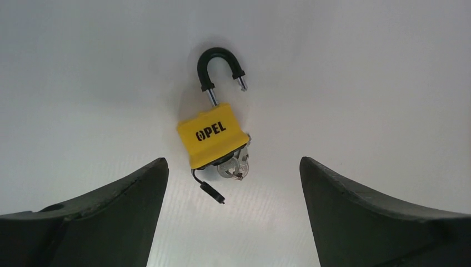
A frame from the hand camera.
**Approach-axis distance from fingertips to the padlock at <215, 139>, please.**
~2.8 cm.

**what's the forward distance to the shackle at <216, 52> from the fingertips along the tool axis**
~8.3 cm.

**What lateral offset do the fingertips have to make up to be aligned with the padlock at <215, 139>?**
1.4 cm left.

**Am I to the right of the shackle at <216, 52>, meaning I should slide left? Write 1 for yes and 0 for no.**
1

